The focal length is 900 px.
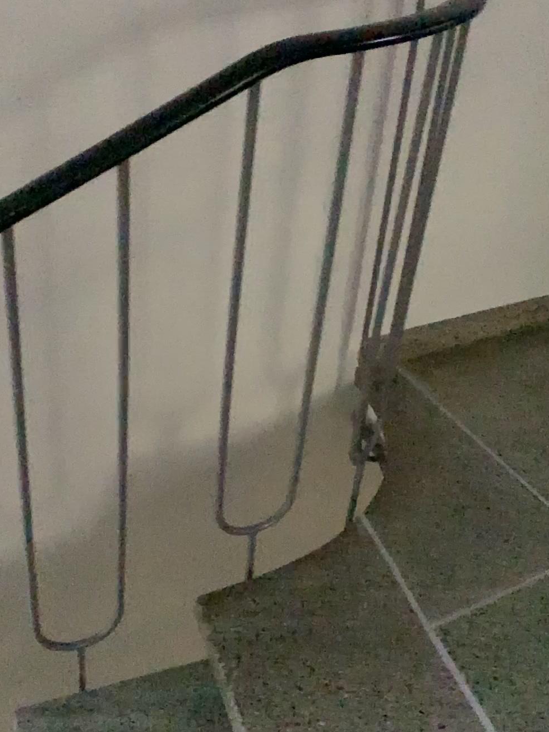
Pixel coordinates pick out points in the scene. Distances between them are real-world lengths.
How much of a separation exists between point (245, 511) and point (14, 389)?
73 centimetres

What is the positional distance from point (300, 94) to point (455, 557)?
0.91m

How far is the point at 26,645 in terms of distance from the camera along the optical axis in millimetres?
2108

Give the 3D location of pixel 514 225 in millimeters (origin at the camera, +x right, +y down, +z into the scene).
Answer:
(580, -340, 2149)

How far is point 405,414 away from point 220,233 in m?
0.61

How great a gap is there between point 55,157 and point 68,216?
0.11m

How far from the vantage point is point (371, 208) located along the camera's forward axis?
6.18 feet

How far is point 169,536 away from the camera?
2.13m

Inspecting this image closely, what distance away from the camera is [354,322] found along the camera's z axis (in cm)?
202

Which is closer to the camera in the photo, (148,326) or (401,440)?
(148,326)

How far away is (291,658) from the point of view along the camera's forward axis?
143 centimetres

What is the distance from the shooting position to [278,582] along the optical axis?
5.13ft

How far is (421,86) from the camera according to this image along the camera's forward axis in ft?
5.64

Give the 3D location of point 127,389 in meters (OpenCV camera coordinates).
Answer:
(-0.27, 0.04, 1.67)

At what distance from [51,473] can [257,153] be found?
2.51ft

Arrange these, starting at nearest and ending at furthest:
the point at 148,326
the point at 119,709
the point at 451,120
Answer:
1. the point at 119,709
2. the point at 148,326
3. the point at 451,120

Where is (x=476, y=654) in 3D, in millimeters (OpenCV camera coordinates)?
(335, 478, 1470)

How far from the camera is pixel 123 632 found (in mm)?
2122

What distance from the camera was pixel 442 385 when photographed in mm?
2098

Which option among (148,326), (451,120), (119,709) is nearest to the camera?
(119,709)

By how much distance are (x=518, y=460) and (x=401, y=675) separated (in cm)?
64

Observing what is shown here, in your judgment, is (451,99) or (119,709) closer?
(119,709)
